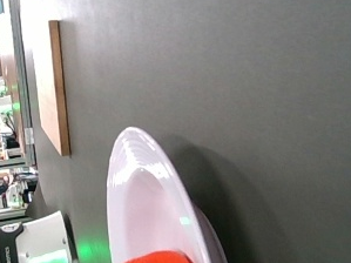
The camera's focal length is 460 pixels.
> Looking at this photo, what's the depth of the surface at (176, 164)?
33.2 cm
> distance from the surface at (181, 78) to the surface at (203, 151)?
5.3 cm
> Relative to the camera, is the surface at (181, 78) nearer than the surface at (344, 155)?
no
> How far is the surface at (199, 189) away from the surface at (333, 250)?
12.4 cm
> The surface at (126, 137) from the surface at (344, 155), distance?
17.6 cm
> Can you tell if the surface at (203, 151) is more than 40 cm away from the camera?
no
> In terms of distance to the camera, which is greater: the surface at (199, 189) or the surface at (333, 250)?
the surface at (199, 189)
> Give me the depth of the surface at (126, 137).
32.1 cm
